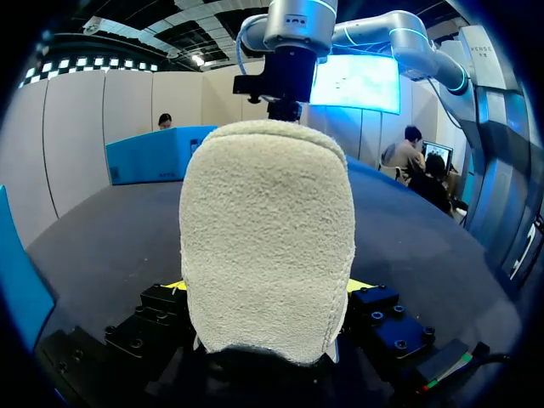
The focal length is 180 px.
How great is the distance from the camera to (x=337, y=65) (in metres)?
1.400

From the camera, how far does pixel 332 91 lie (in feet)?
5.199

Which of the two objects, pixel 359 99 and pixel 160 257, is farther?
pixel 359 99

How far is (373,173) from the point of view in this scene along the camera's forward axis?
1.762 feet

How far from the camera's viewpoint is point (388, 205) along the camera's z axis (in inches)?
11.97

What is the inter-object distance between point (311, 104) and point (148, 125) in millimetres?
2150

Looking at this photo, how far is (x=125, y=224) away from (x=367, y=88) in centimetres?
207.2

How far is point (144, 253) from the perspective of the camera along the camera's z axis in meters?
0.169

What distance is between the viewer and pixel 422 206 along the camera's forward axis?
0.304 m

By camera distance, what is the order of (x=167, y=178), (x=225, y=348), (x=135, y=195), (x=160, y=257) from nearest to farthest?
(x=225, y=348)
(x=160, y=257)
(x=135, y=195)
(x=167, y=178)

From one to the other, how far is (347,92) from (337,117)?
0.426 metres

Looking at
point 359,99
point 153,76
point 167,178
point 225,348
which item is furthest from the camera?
point 153,76

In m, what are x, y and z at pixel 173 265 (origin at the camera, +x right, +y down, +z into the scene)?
(-0.099, 0.059, 0.160)

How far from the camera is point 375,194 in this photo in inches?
14.04

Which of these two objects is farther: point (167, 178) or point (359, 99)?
point (359, 99)

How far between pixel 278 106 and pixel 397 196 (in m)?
0.341

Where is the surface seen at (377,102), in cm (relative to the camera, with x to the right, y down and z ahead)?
(107.7, -106.0, 133.4)

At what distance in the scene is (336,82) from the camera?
1.515m

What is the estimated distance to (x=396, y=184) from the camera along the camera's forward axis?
1.442 feet

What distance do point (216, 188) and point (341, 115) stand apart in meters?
2.315

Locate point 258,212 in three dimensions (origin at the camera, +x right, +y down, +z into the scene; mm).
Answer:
(-3, 1, 48)

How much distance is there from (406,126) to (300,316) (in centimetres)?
245.5

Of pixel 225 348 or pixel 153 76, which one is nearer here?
pixel 225 348
